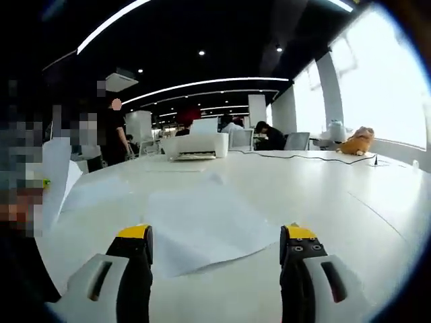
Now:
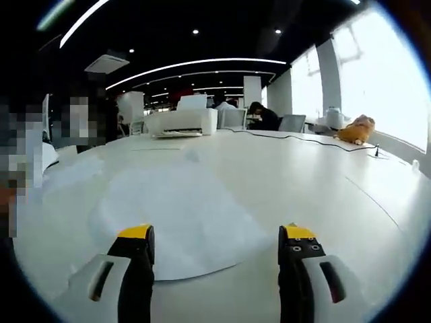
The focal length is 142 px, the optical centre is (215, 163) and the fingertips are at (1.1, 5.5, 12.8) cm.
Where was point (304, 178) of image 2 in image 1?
[310, 195]
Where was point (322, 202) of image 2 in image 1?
[327, 217]
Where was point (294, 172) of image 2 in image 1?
[300, 190]
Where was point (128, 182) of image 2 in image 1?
[158, 201]
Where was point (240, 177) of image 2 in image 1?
[252, 195]
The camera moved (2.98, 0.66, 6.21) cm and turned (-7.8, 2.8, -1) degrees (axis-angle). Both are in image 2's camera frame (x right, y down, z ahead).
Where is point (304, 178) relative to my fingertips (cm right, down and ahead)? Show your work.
Same point in image 1: (310, 195)
Lens distortion: too large to triangulate
Depth ≈ 22.8 cm
Right of the camera ≈ 16.7 cm
Down from the camera ≈ 2.8 cm
Offset = (right, down, depth) − fingertips = (16.7, 2.8, 22.8) − (1.1, 5.5, 12.8) = (15.6, -2.7, 10.0) cm
Between the fingers? no
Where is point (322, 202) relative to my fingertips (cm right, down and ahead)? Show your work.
Same point in image 1: (327, 217)
Lens distortion: too large to triangulate
Depth ≈ 15.2 cm
Right of the camera ≈ 14.9 cm
Down from the camera ≈ 5.5 cm
Offset = (right, down, depth) − fingertips = (14.9, 5.5, 15.2) − (1.1, 5.5, 12.8) = (13.8, 0.0, 2.4) cm
Between the fingers? no
